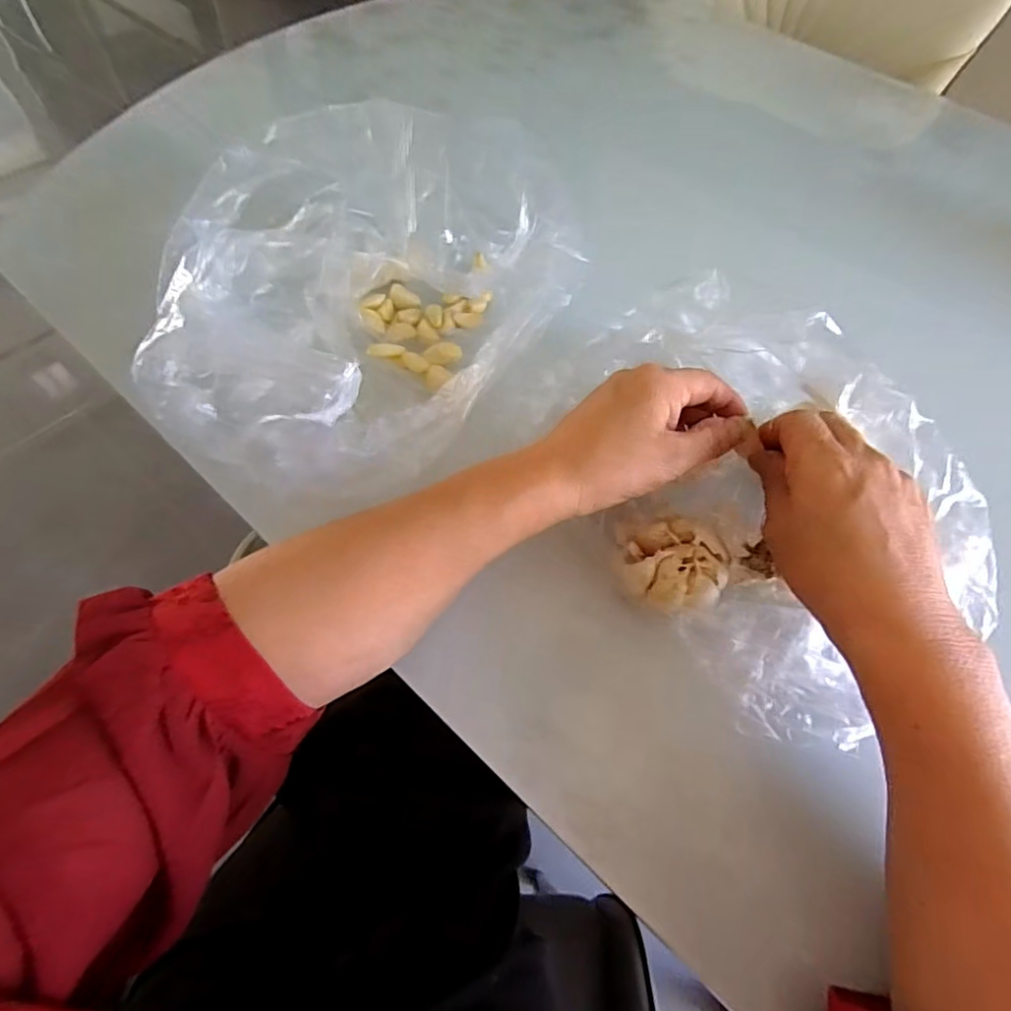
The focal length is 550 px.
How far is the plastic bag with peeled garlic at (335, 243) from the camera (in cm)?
32.5
